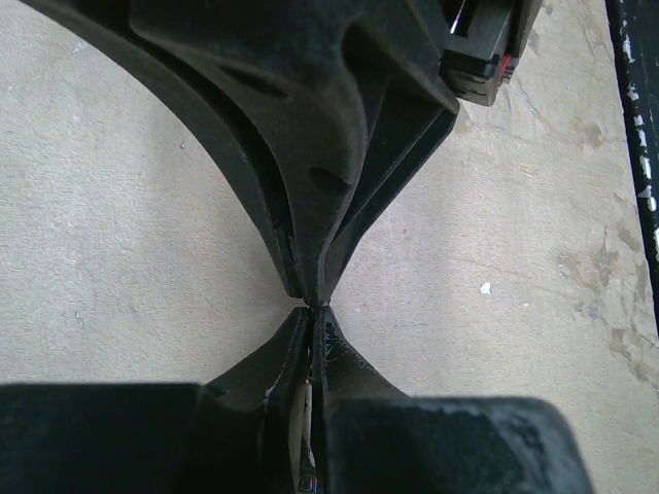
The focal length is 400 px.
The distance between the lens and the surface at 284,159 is 7.3cm.
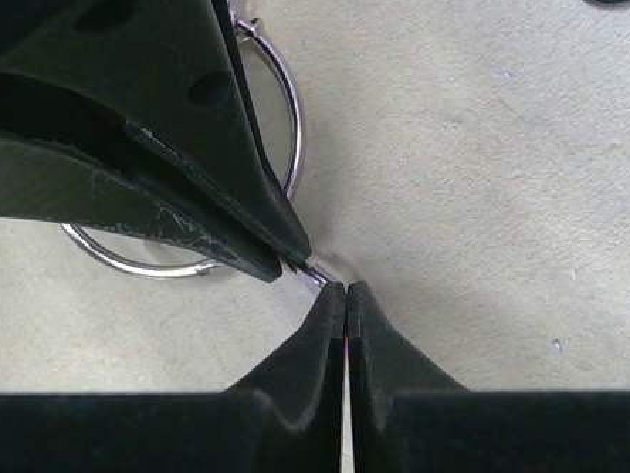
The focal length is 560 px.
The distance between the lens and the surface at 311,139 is 16.4cm.
